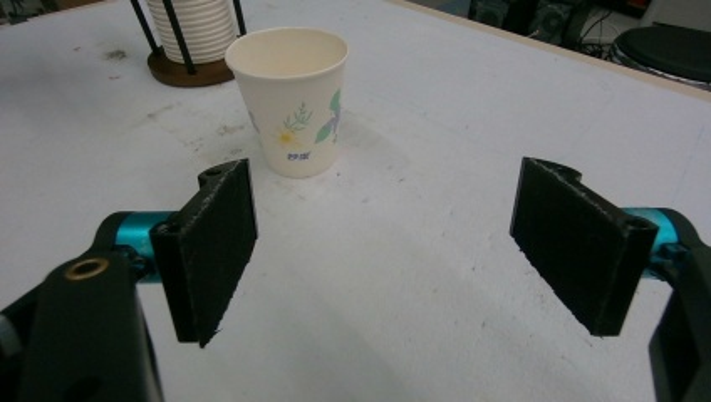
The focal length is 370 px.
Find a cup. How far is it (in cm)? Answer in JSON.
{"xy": [285, 62], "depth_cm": 24.8}
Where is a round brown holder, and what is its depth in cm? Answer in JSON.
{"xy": [213, 72], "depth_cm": 34.6}
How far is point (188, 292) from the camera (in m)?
0.073
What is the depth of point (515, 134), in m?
0.295
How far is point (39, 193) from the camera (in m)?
0.247
